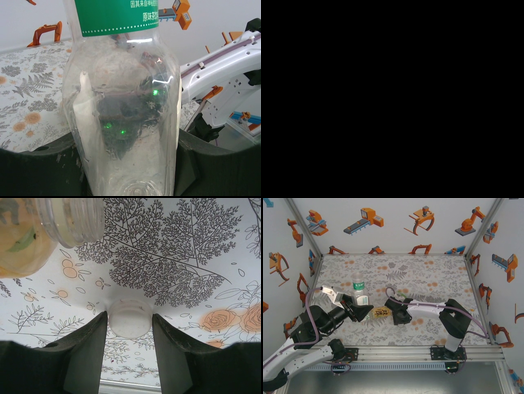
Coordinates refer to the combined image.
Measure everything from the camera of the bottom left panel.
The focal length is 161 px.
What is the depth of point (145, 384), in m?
0.230
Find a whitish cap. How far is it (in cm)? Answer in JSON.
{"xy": [129, 322], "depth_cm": 13.6}
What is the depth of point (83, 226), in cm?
7.1
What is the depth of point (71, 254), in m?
0.120
